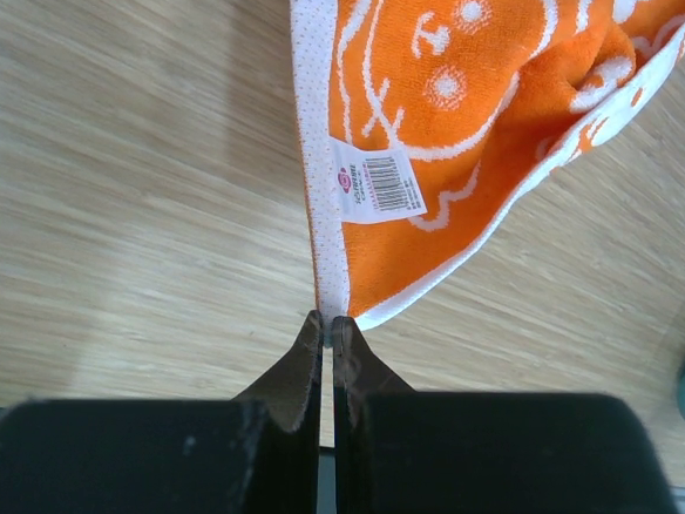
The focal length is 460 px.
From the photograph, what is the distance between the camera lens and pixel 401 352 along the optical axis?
299mm

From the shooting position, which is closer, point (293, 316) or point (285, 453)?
point (285, 453)

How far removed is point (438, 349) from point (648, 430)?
33.3cm

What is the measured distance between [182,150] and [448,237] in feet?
0.405

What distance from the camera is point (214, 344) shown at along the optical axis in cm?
24.3

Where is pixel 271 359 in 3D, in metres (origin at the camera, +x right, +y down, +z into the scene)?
(-0.040, 0.058, 0.260)

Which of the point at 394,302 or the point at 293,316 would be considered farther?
the point at 293,316

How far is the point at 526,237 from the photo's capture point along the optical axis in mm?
307

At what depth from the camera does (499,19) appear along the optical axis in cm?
21.4

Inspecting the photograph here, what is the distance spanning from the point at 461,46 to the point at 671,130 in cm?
21.0

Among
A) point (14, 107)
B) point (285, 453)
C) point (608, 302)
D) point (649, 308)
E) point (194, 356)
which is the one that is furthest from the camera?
point (649, 308)

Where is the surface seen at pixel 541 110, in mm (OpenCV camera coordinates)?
(102, -75, 237)

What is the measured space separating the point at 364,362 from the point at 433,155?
152 millimetres

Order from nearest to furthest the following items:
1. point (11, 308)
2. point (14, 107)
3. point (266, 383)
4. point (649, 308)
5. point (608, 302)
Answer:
point (266, 383)
point (14, 107)
point (11, 308)
point (608, 302)
point (649, 308)

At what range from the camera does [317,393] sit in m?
0.083

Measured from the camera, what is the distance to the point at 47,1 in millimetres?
168

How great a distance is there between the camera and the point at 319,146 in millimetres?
156

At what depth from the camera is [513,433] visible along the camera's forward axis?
0.107 feet

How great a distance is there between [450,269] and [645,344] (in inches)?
13.01

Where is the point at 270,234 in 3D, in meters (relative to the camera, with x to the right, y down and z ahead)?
(-0.037, -0.011, 0.234)

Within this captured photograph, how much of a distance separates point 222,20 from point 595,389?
1.359 feet

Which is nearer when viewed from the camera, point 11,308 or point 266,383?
point 266,383

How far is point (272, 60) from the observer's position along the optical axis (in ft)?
0.674
